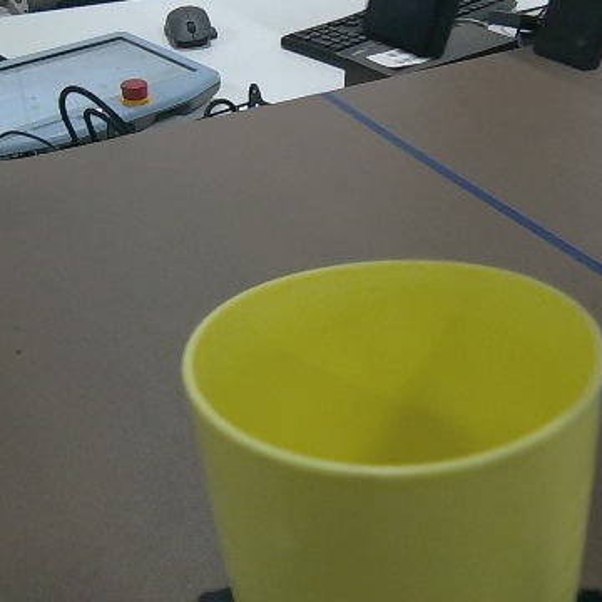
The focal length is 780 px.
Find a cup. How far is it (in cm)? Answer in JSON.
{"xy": [398, 413], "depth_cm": 16.6}
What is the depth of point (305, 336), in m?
0.17
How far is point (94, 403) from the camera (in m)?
0.37
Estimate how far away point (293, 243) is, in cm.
50.2
